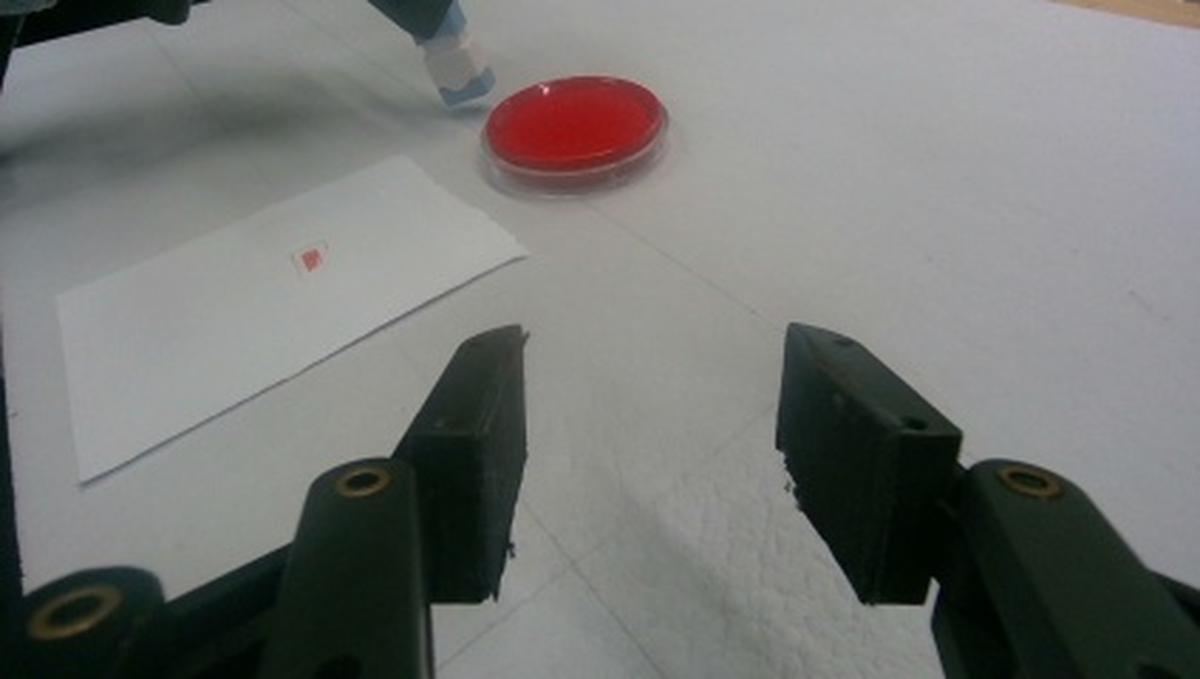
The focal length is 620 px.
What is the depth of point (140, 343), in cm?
21.0
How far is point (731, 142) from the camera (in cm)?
26.5
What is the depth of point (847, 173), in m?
0.240
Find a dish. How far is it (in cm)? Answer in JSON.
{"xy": [573, 125], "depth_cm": 26.0}
